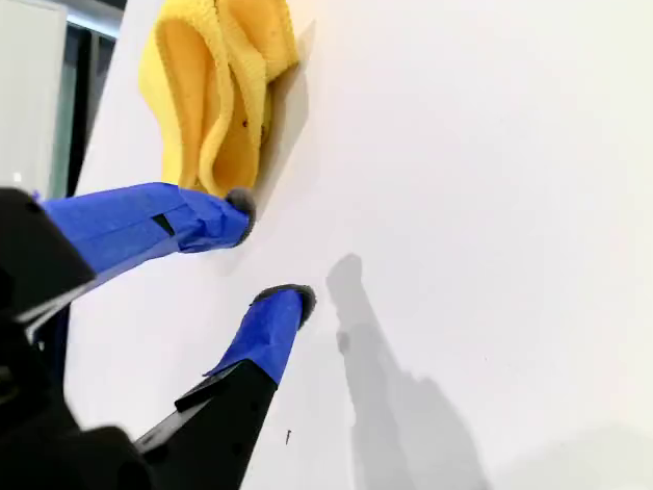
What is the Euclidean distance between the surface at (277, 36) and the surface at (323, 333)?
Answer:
123 mm
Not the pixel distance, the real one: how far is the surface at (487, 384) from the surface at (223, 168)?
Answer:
142 mm
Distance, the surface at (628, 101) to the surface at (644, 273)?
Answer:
36 mm
